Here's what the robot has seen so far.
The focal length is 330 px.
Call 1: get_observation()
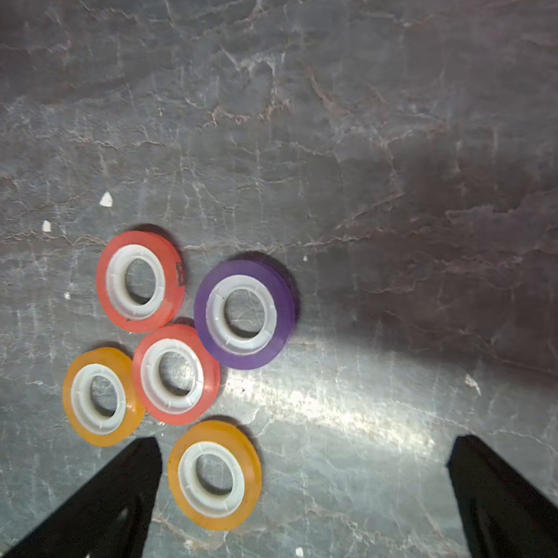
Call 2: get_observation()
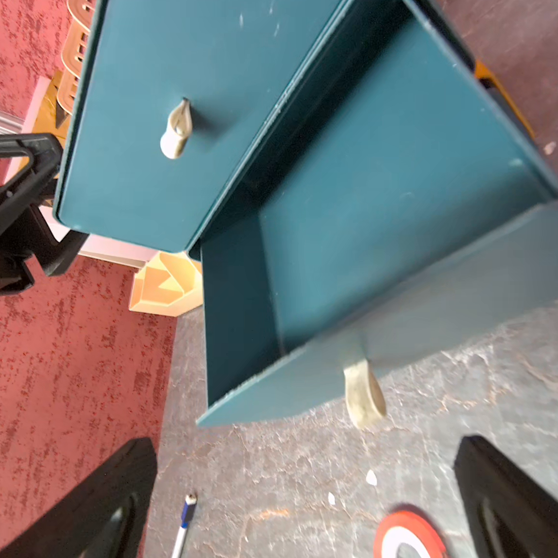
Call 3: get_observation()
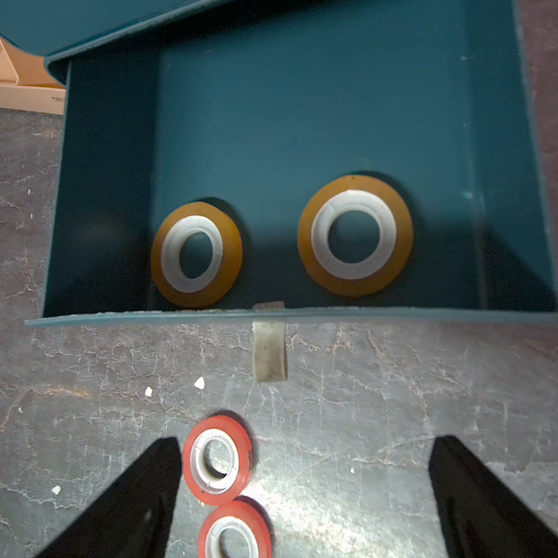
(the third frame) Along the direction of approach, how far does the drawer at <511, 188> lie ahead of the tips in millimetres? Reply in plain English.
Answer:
For the fingertips to be even with the drawer at <511, 188>, the arm must advance 48 millimeters.
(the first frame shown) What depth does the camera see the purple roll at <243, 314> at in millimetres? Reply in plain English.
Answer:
The photo places the purple roll at <243, 314> at a depth of 180 millimeters.
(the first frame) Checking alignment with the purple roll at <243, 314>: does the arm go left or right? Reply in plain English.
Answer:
The lateral correction needed for the purple roll at <243, 314> is to the left.
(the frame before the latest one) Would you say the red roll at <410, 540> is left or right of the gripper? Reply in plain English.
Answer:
With the gripper as reference, the red roll at <410, 540> sits to the right.
